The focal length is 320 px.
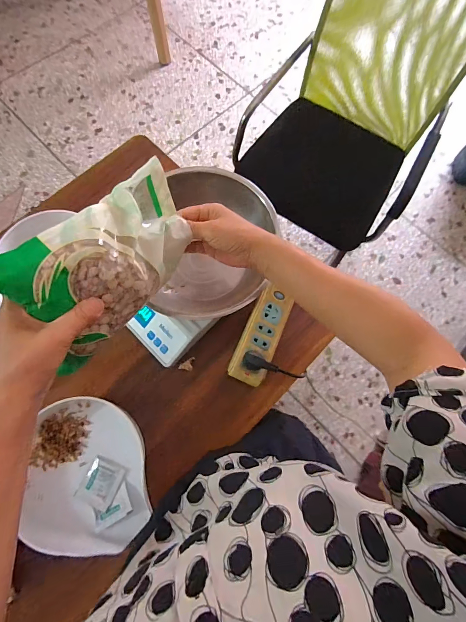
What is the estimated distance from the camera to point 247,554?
9.45 inches

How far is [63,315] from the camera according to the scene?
12.39 inches

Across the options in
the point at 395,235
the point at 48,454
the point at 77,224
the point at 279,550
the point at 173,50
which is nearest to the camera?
the point at 279,550

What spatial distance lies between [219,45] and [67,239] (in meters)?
1.916

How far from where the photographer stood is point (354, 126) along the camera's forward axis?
1.090 meters

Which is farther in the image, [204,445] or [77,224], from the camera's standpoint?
[204,445]

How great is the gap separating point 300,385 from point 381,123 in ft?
3.308

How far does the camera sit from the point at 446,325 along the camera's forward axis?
53.53 inches

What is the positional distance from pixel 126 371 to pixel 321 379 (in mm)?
901

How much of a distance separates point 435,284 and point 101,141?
1.690 meters

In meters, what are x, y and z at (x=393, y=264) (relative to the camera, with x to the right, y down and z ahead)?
(0.718, -0.218, 1.408)

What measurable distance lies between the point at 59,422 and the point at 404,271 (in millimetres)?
1386

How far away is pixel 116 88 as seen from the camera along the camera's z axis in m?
1.536

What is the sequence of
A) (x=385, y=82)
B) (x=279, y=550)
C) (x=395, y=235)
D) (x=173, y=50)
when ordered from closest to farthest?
1. (x=279, y=550)
2. (x=385, y=82)
3. (x=395, y=235)
4. (x=173, y=50)

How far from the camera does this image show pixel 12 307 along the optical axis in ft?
1.005

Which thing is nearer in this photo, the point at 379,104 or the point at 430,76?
the point at 430,76

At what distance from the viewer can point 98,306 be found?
1.079 feet

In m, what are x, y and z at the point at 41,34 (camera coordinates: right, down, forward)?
(-1.022, -1.480, 1.594)

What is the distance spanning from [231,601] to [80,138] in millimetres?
1778

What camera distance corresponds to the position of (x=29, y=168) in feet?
4.692

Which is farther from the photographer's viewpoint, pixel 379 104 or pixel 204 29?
pixel 204 29

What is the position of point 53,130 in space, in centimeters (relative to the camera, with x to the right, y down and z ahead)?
(-84.8, -86.2, 146.6)

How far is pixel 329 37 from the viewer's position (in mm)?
911
